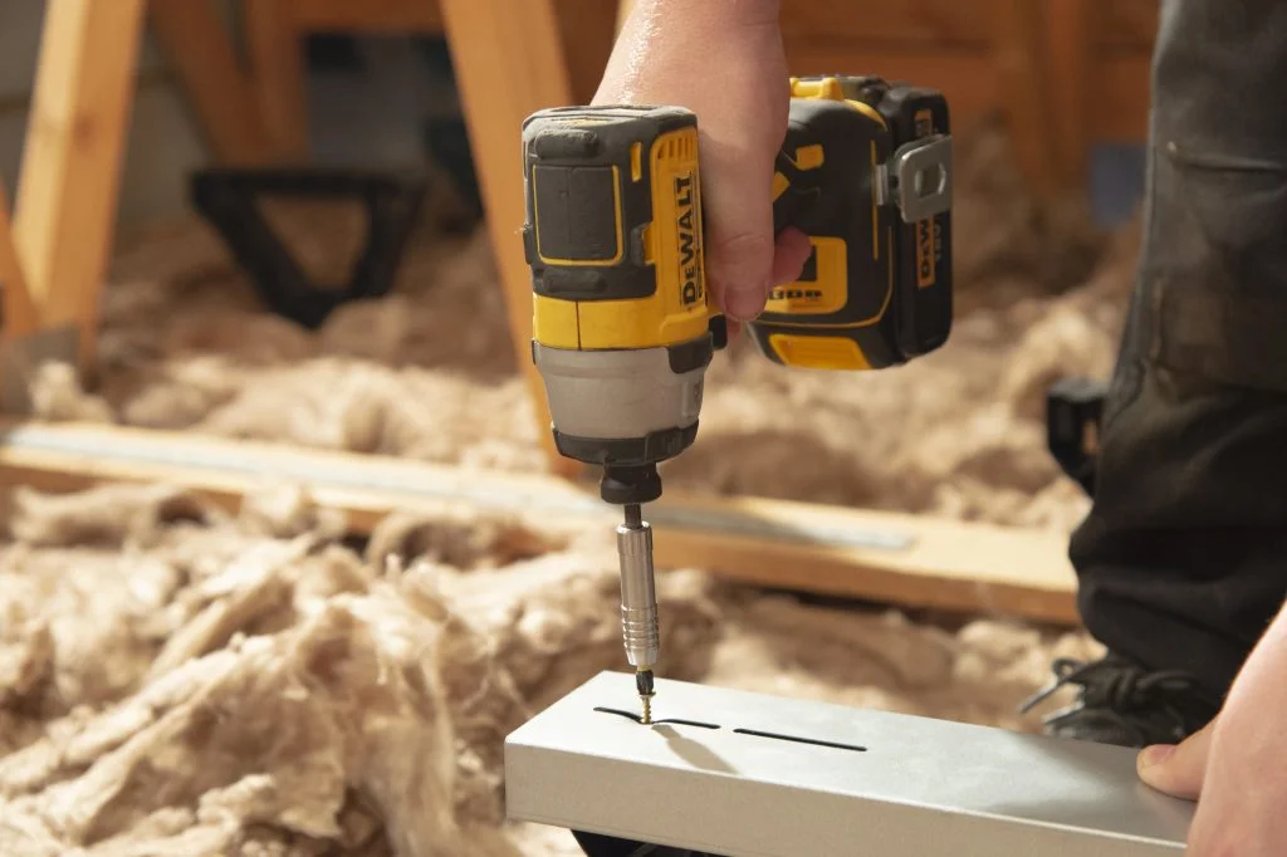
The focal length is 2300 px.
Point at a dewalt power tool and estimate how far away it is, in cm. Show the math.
Position in the image: (666, 304)
Edge pixels: (553, 422), (934, 93)
Span in pixels = √((934 − 553)² + (422 − 93)²) = 503 px
Real span ≈ 16.8 cm
Distance = focal length × real span / span in pixels = 2300 × 16.8 / 503 = 76.8 cm
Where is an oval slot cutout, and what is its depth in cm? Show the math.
Position in the image: (657, 721)
Edge pixels: (595, 709), (718, 728)
Span in pixels = √((718 − 595)² + (728 − 709)²) = 124 px
Real span ≈ 4.3 cm
Distance = focal length × real span / span in pixels = 2300 × 4.3 / 124 = 79.8 cm
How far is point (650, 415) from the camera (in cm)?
76.2
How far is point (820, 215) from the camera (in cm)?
88.3
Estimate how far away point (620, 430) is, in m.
0.761
